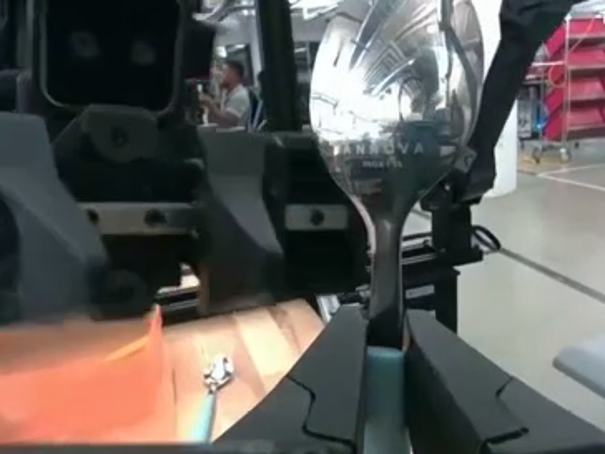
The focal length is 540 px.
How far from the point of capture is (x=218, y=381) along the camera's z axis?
53.1 centimetres

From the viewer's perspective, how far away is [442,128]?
0.278 ft

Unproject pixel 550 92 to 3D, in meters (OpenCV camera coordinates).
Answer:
(2.447, -1.325, 5.168)

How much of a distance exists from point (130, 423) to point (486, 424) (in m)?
0.481

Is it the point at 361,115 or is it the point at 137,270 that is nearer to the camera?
the point at 361,115

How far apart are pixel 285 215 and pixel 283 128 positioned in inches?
18.90

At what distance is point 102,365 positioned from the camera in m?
0.467

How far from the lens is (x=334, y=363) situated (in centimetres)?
7.8

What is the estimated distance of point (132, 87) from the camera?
194 mm

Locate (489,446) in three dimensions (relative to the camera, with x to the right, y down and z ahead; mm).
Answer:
(22, 26, 61)

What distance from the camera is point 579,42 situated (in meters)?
5.017

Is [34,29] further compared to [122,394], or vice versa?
[122,394]

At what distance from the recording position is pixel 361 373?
0.245 ft

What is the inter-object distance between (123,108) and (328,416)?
14.5 cm

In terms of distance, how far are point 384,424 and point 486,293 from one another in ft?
9.443

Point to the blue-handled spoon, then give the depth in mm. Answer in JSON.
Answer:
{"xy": [398, 117], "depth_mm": 86}

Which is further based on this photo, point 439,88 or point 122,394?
point 122,394

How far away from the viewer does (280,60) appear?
0.638m
